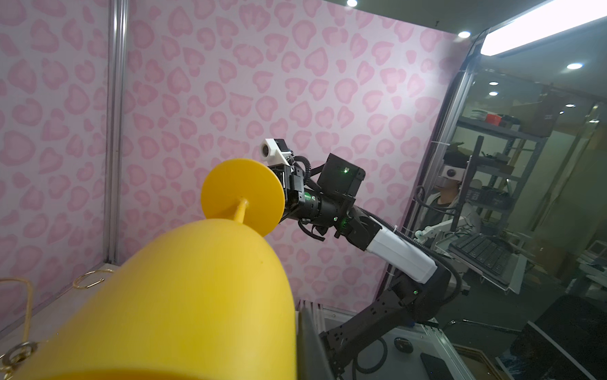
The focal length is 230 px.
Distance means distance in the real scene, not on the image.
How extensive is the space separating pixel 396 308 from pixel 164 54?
35.55 inches

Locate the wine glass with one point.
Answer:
(187, 287)

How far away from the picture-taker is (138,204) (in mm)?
796

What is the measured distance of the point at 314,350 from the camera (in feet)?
0.23

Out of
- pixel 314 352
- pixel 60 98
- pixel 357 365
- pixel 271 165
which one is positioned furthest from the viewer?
pixel 357 365

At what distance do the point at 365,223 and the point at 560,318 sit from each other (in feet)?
5.00

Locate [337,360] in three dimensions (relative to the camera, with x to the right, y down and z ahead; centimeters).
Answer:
(7.4, 35.4, 51.3)

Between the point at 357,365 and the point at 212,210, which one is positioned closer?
the point at 212,210

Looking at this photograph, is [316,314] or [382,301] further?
[316,314]

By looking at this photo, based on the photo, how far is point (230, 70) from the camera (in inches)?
27.86

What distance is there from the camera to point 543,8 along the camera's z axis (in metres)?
0.47

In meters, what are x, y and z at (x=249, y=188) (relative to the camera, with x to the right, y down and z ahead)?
(-0.037, -0.001, 0.153)

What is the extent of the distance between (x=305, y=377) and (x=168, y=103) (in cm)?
84.9

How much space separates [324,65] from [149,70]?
0.55 meters

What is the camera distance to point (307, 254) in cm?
85.3

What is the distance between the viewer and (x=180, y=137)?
0.75 m

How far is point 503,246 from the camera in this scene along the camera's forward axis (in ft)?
2.79

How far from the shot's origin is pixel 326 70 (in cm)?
71.8
